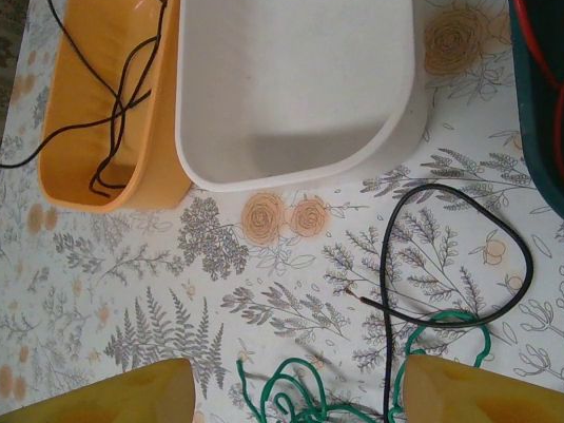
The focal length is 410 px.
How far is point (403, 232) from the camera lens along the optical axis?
24.8 centimetres

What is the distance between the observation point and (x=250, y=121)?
323 millimetres

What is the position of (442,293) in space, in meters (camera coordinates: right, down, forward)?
(0.091, 0.047, 0.229)

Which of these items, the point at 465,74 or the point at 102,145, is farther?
the point at 102,145

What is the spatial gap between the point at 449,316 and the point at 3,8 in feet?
2.601

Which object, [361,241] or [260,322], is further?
[260,322]

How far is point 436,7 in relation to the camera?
0.837ft

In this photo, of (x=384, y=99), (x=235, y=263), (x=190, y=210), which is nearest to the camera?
(x=384, y=99)

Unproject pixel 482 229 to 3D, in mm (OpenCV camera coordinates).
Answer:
(110, 10, 222)

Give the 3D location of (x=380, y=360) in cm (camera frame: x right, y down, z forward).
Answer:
(5.9, 9.0, 24.4)

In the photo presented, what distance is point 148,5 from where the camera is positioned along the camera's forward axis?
0.426 metres

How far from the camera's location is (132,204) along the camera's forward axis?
1.059 feet

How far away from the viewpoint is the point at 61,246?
0.473 m

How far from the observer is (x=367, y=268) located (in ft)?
0.845

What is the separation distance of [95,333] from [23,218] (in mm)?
223

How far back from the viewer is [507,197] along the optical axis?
0.712 ft

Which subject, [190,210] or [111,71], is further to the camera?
[111,71]

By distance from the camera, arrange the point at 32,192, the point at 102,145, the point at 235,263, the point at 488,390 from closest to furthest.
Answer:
the point at 488,390
the point at 235,263
the point at 102,145
the point at 32,192

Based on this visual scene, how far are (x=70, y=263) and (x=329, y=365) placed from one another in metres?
0.331

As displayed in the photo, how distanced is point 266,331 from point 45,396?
1.031 feet

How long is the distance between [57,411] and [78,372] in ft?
1.349

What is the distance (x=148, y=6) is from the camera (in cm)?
42.7

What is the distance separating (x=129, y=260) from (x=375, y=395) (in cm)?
26.3
